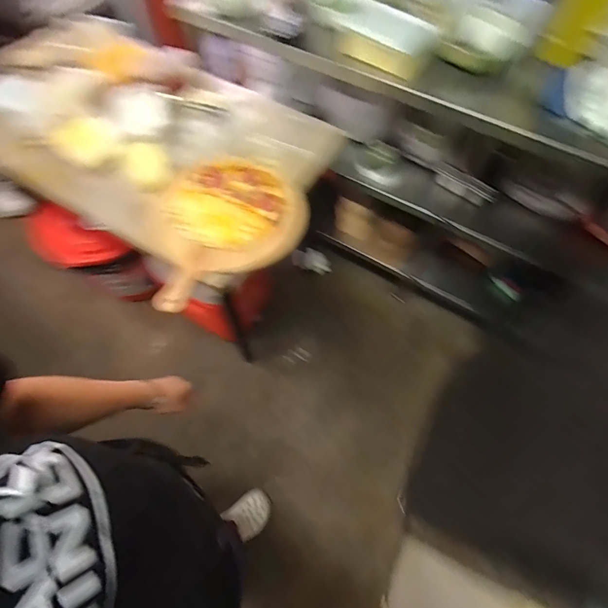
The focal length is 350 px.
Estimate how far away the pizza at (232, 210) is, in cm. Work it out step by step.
Edges: (165, 203), (286, 203)
Actual span: about 29.4 cm
Apparent span = 286 - 165 = 121 px
Depth = focal length * actual span / apparent span = 350 * 29.4 / 121 = 85.0 cm
